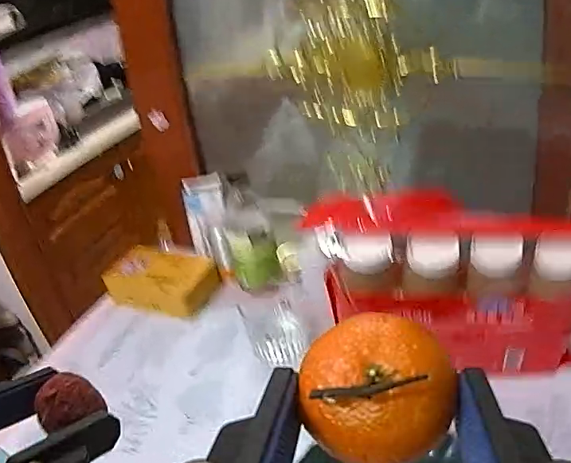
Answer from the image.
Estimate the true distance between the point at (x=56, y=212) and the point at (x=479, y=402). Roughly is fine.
It's about 64 inches.

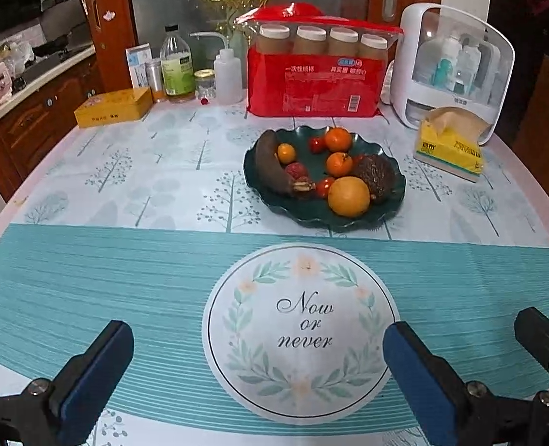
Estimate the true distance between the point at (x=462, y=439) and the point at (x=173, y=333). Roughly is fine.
It's about 11 inches.

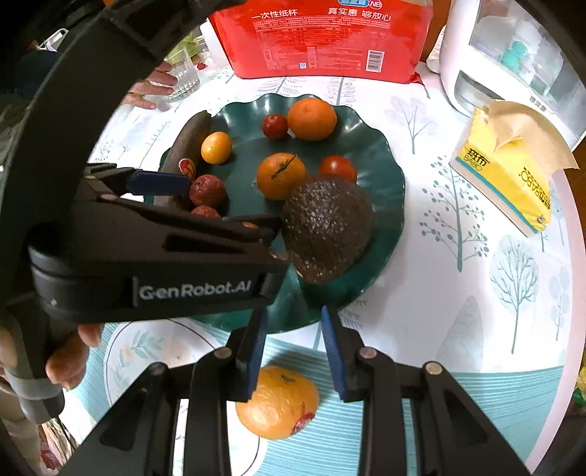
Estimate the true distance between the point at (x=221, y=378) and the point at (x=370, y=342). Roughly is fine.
It's about 5 inches.

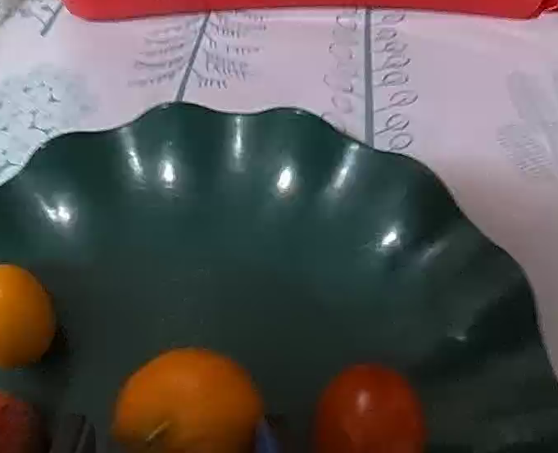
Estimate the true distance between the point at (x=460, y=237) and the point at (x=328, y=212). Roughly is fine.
It's about 2 inches.

